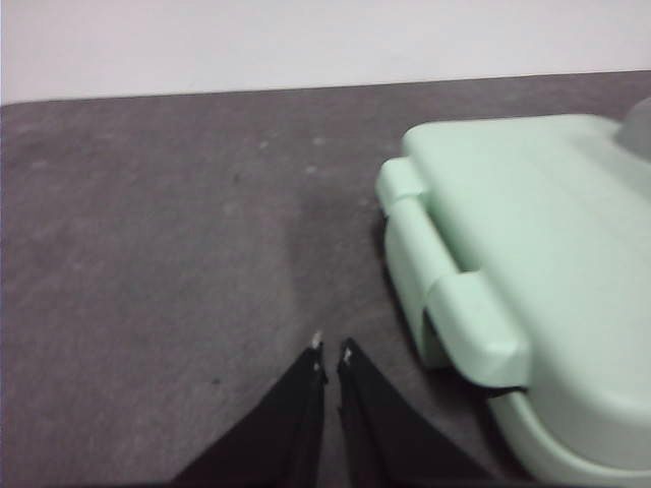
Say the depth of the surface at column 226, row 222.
39.5 centimetres
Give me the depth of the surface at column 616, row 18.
70.3 centimetres
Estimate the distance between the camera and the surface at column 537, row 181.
27.1 centimetres
